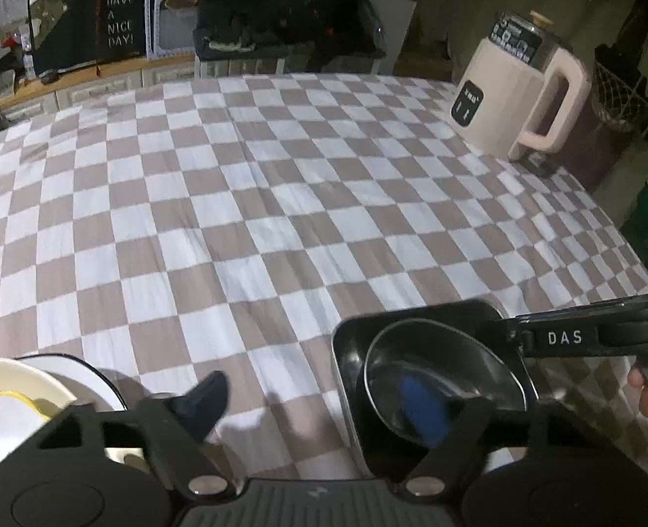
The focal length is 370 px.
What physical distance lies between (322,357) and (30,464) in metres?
0.20

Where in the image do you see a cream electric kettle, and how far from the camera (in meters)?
(509, 105), 0.408 meters

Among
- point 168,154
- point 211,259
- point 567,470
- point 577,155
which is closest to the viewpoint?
point 567,470

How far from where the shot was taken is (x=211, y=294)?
0.813ft

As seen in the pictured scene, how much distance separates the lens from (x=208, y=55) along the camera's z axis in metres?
1.27

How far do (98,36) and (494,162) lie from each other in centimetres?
185.5

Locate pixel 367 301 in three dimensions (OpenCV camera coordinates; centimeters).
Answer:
(3.2, 2.8, 27.2)

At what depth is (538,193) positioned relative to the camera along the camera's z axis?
441 millimetres

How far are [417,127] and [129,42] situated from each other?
171.6 centimetres

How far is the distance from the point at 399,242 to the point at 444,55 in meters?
2.77

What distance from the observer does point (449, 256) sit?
0.32m

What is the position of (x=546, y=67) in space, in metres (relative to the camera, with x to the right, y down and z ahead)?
(0.282, -0.256, 0.357)

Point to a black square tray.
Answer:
(342, 376)

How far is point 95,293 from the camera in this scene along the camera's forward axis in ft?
0.74

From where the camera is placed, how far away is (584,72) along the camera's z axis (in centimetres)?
31.8

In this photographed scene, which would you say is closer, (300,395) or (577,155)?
(300,395)

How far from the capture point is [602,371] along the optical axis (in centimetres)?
27.8

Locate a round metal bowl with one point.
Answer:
[441,376]

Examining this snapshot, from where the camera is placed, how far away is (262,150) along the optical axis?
358 millimetres
